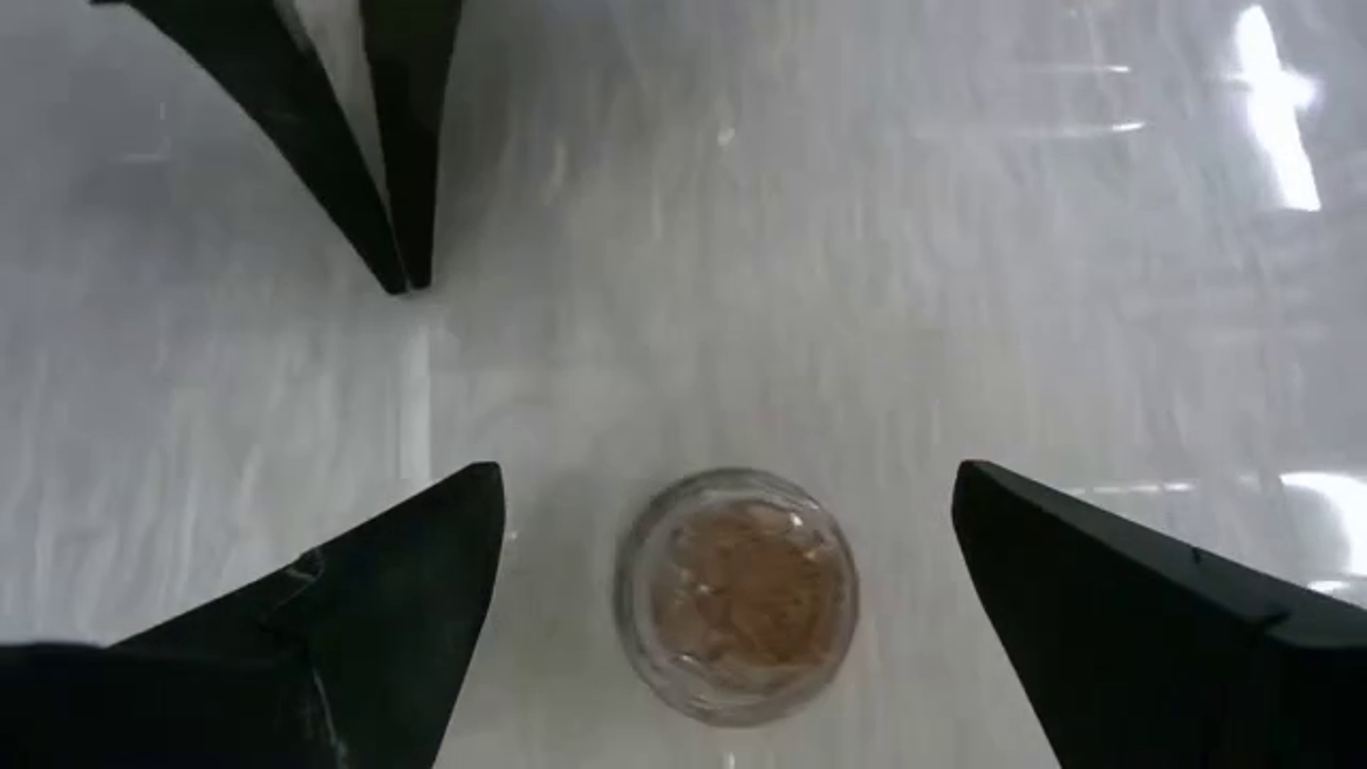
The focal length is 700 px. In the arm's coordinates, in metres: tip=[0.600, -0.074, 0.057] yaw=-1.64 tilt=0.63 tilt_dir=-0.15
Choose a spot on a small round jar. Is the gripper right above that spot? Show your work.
Small round jar: pixel (735, 592)
Going straight down, the gripper lands at: (709, 525)
Gap right in the picture ~ 0.006 m
Gap up in the picture ~ -0.015 m
Picture right, in the arm's axes = (cos(yaw), sin(yaw)) = (cos(-1.64), sin(-1.64)) = (-0.069, -0.998)
Picture up, in the arm's axes = (-sin(yaw), cos(yaw)) = (0.998, -0.069)
Move = gap right * picture right + gap up * picture up = 0.006 * (-0.069, -0.998) + (-0.015) * (0.998, -0.069) = (-0.015, -0.005) m
New position = tip + move = (0.600, -0.074) + (-0.015, -0.005) = (0.585, -0.079) m
Distance to move = sqrt((-0.015)**2 + (-0.005)**2) = 0.016 m
Lined up (within 0.02 m)? 0.016 < 0.02, so yes
